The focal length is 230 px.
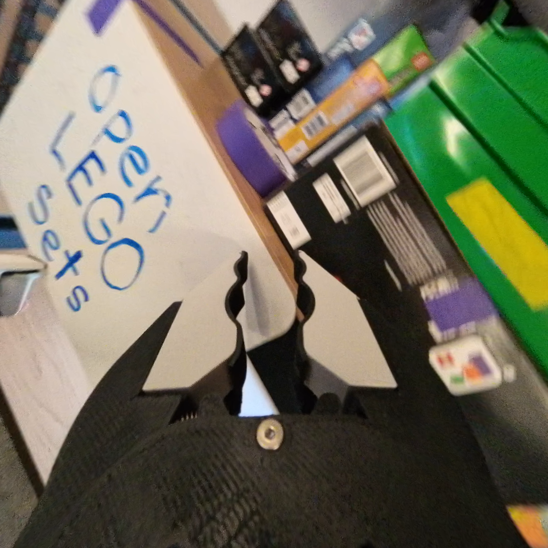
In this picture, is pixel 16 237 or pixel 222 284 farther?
pixel 16 237

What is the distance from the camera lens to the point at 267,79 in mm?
332

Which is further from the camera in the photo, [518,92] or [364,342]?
[518,92]

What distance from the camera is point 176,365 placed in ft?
0.23

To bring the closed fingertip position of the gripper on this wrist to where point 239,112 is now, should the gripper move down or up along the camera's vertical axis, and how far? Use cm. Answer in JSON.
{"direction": "up", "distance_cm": 10.9}

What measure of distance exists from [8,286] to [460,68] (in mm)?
459

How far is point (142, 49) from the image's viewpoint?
0.17m

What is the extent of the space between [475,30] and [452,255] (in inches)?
30.39

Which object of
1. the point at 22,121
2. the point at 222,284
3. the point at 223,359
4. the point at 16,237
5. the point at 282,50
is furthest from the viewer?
the point at 16,237

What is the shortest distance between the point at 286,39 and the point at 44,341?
2.277 feet

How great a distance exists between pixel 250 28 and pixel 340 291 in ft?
1.42

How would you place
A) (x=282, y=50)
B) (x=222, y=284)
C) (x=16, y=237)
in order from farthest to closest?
(x=16, y=237) > (x=282, y=50) > (x=222, y=284)

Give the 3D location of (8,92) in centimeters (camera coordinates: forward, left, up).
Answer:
(25.9, 30.0, 20.4)

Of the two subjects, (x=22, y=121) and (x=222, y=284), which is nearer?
(x=222, y=284)

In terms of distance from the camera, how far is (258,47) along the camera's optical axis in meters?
0.33

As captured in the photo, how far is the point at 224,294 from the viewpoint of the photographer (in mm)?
97

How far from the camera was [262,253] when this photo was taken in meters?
0.16

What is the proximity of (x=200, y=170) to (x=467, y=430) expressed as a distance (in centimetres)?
18.8

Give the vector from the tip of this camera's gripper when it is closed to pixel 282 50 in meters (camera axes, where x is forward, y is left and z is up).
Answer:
(0.170, -0.014, 0.301)

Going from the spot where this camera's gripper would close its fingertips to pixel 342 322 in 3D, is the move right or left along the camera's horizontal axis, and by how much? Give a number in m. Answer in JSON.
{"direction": "right", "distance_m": 0.027}

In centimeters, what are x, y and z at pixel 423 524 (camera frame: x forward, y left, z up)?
(3.9, -2.5, -4.2)

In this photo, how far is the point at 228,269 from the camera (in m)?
0.12

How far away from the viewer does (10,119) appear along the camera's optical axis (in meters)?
0.24

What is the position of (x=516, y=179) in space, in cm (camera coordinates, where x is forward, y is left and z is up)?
(15.1, -15.9, 6.2)

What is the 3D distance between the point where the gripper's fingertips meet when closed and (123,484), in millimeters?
125

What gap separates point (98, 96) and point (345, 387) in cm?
28.0

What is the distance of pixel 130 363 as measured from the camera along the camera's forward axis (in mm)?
70
